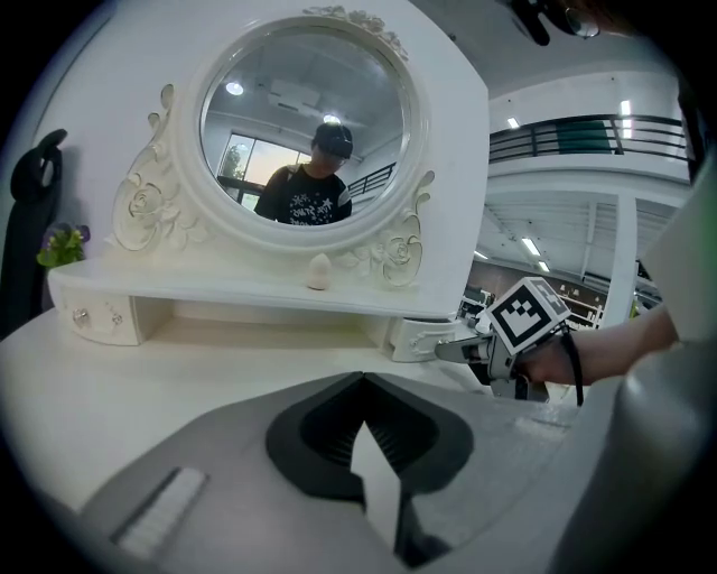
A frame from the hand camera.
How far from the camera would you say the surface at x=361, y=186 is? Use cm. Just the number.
34.0
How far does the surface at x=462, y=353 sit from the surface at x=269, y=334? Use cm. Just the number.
31.0
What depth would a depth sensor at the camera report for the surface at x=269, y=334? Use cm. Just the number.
26.2
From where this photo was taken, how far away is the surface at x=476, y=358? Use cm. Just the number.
20.0
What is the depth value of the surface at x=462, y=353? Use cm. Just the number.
22.1
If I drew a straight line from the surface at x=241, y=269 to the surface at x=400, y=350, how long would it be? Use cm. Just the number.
30.8
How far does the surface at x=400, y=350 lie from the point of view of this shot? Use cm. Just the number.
28.3
